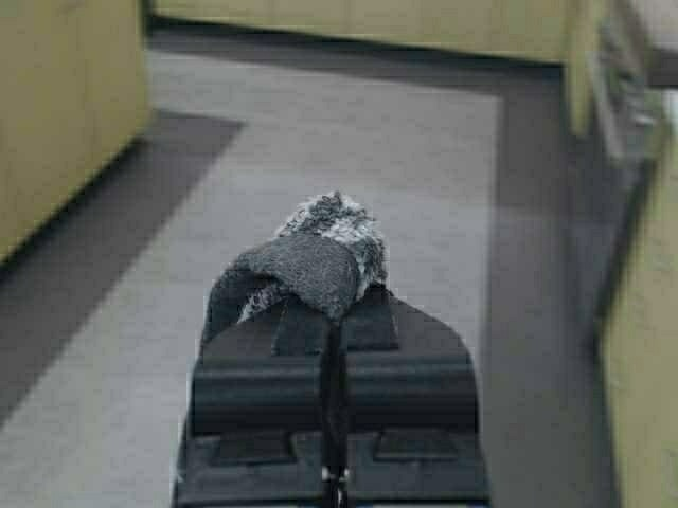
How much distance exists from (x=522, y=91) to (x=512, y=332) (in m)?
1.785

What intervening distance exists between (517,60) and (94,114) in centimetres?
227.9

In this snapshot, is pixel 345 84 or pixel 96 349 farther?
pixel 345 84

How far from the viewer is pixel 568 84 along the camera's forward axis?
3286mm

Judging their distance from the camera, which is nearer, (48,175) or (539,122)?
(48,175)

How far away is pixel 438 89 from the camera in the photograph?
10.833 feet

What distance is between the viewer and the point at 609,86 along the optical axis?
74.17 inches

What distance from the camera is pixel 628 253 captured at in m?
1.617

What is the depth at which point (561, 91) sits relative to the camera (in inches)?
132.44

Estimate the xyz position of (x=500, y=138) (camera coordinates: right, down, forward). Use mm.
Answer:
(587, -441, 2901)

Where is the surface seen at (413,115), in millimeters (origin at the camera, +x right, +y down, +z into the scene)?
(227, -562, 3047)

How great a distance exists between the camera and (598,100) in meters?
1.953

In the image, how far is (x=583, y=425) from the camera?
1.644 meters

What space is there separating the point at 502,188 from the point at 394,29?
140.3 centimetres

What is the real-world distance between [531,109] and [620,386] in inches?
74.24

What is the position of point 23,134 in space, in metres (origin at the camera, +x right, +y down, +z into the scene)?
(-0.975, -0.306, 1.951)

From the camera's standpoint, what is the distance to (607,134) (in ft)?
5.768

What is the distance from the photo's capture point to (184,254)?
214.1cm

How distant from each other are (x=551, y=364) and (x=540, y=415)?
188mm

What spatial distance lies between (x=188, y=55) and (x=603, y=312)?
2.573m
